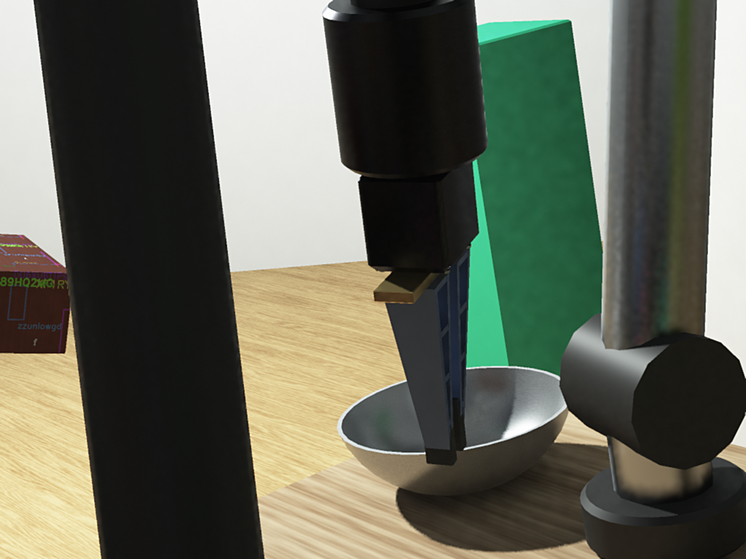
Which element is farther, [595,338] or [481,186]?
[481,186]

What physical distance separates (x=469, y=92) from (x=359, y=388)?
2650mm

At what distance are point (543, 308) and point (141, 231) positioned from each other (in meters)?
2.369

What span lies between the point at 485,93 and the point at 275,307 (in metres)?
1.612

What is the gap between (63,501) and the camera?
298.8 cm

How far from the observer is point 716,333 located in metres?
2.115

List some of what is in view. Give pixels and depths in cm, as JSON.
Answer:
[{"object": "bowl", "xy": [487, 421], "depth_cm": 117.8}]

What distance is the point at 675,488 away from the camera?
3.069ft

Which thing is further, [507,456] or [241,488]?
[507,456]

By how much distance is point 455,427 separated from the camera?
31.74 inches

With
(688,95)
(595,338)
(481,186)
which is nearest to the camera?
(688,95)

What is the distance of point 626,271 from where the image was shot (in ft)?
3.000

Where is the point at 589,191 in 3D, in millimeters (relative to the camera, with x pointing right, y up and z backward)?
(390, 158, -2777)

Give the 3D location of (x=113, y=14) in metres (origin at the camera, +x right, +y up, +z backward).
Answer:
(-0.068, 0.069, -0.401)

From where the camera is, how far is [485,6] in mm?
4109

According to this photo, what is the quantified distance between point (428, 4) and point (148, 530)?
0.361 m

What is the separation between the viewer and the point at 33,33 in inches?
179.37

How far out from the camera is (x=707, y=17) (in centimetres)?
88.7
